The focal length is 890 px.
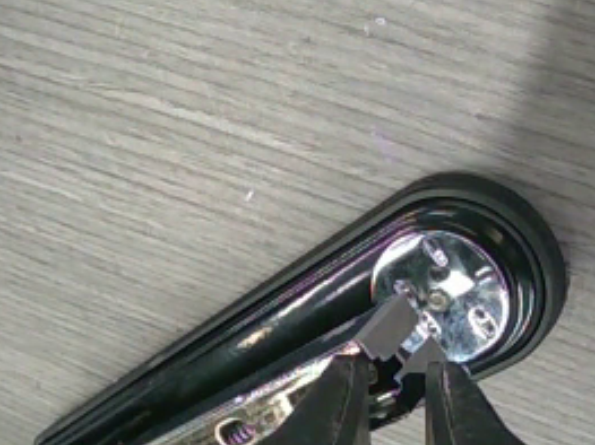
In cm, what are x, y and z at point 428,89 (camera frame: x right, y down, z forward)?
(2.5, -2.5, 17.0)

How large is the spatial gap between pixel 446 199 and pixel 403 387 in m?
0.04

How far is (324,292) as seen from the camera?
0.610 ft

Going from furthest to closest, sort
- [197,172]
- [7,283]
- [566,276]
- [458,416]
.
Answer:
[7,283]
[197,172]
[566,276]
[458,416]

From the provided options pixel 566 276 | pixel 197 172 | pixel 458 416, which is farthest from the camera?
pixel 197 172

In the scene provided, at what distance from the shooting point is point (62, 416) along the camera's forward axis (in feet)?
0.82

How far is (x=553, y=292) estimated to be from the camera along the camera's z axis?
16.5 centimetres

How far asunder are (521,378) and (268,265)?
6.1cm

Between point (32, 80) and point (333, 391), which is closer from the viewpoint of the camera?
point (333, 391)

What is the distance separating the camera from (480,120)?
167mm

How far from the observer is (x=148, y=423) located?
0.716 feet

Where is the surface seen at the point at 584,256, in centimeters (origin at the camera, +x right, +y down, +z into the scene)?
(5.6, 0.7, 16.7)

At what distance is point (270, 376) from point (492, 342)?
0.04m

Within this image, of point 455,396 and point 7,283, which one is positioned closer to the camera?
point 455,396

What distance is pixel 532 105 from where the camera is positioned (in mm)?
162

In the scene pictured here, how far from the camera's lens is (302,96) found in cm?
18.3

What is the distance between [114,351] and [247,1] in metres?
0.10

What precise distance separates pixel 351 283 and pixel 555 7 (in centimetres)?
6.7

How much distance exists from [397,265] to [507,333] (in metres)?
0.03

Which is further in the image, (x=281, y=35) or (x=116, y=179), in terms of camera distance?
(x=116, y=179)

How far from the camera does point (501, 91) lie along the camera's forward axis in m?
0.16

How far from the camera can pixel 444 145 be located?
173 millimetres

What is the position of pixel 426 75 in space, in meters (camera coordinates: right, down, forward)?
(0.025, -0.028, 0.169)
